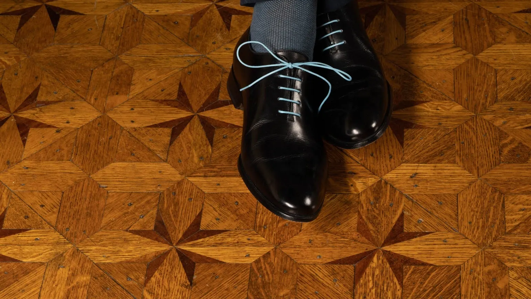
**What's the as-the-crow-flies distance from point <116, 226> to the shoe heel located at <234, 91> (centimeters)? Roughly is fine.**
23 centimeters

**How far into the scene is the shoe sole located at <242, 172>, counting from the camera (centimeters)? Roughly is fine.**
107 centimeters

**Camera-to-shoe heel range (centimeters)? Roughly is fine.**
115 centimeters

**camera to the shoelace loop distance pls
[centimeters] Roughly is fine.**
107 centimeters

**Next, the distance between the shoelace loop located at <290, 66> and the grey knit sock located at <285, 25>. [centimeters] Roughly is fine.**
5 centimeters

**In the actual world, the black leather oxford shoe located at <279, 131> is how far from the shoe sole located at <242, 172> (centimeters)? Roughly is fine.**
7 centimeters

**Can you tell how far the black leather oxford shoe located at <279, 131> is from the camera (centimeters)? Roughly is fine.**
105 centimeters

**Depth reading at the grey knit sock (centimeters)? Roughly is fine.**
107 centimeters

